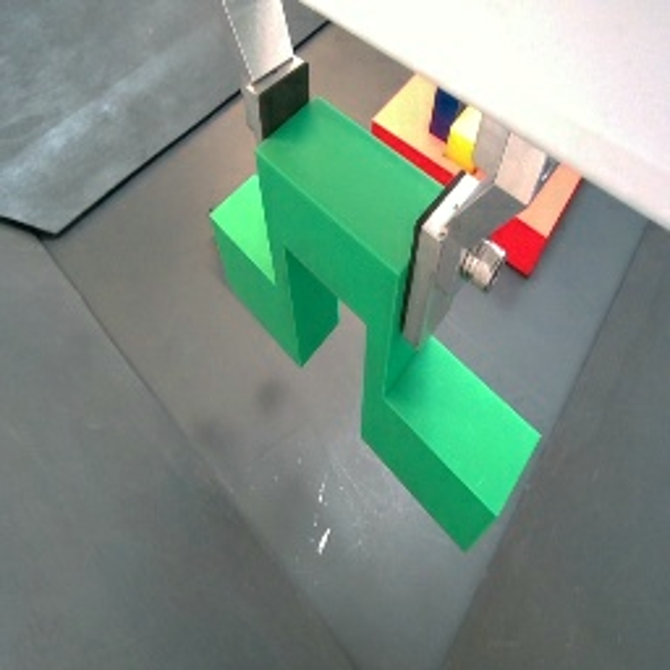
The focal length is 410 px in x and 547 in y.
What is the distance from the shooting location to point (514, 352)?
43.3cm

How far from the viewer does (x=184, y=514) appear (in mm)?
326

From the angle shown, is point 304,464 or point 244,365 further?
point 244,365

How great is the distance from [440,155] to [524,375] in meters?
0.211

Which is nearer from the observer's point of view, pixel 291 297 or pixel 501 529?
pixel 291 297

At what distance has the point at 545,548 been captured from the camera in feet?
1.045

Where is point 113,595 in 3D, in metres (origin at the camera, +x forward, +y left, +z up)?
(0.254, 0.134, -0.123)

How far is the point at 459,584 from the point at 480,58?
34.6 centimetres

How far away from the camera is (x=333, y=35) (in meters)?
0.683

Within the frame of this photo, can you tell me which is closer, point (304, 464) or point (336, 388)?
point (304, 464)

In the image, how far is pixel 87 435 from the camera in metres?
0.330

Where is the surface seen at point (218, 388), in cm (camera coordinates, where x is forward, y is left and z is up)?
(41.9, 11.2, -4.2)

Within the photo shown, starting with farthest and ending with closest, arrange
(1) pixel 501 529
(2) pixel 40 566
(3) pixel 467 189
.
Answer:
(1) pixel 501 529 → (2) pixel 40 566 → (3) pixel 467 189

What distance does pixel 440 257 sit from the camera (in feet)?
0.346

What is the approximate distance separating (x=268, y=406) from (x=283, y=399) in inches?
0.66

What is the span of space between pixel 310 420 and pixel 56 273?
0.323m

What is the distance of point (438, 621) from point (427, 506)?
195 millimetres

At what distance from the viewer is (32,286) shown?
429mm

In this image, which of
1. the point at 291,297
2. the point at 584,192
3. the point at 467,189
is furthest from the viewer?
the point at 584,192

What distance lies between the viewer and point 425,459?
16.0 centimetres

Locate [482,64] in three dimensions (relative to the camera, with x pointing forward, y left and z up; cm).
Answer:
(6.8, -2.6, 3.4)

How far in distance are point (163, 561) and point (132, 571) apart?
0.074ft

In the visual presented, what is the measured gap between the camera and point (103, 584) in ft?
0.837
